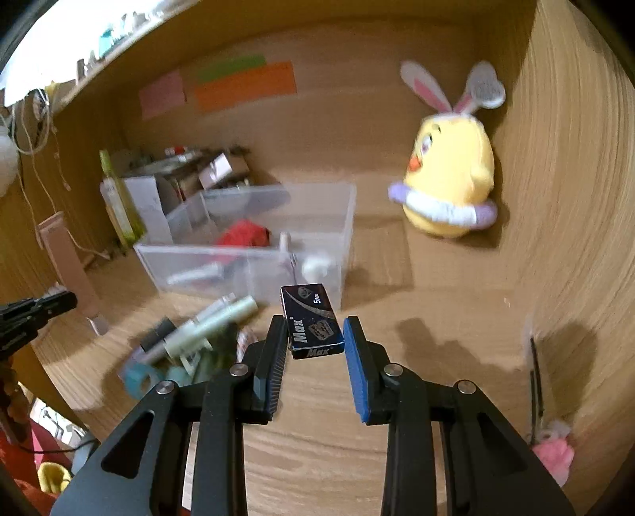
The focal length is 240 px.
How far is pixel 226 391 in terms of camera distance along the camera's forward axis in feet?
0.216

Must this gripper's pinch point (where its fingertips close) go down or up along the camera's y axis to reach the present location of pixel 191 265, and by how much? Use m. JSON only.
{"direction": "up", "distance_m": 0.035}

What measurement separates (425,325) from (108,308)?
43.2 cm

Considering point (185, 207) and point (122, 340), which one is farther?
point (185, 207)

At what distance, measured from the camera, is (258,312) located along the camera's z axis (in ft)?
0.838

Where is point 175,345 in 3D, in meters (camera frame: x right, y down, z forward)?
(-0.126, 0.075, 0.192)

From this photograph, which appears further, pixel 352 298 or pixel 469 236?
pixel 469 236

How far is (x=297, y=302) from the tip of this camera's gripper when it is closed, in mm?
20

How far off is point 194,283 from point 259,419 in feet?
0.802

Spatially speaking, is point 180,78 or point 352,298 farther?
point 180,78

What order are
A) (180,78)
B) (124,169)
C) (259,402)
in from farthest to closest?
1. (124,169)
2. (180,78)
3. (259,402)

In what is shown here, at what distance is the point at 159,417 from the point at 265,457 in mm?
130

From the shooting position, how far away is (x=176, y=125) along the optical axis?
41.6cm

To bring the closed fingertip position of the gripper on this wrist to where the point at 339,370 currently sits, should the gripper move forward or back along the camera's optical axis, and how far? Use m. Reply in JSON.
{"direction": "forward", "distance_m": 0.064}

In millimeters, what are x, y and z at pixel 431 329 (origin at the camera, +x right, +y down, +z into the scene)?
(115, 63, 210)

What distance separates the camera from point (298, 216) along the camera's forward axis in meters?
0.358

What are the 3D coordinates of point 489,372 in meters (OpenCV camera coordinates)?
(0.157, 0.096, 0.160)

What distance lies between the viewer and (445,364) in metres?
0.178

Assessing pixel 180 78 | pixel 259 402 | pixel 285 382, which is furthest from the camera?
pixel 180 78

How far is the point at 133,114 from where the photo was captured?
40.0 cm

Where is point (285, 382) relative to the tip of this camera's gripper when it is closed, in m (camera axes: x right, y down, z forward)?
(-0.024, 0.063, 0.059)

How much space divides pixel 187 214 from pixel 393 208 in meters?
0.344

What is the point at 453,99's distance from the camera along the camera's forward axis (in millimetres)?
265

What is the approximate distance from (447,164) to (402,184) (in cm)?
7.1

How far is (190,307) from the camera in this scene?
10.66 inches

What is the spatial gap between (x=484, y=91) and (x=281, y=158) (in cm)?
37.0

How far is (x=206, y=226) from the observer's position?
38.7 cm
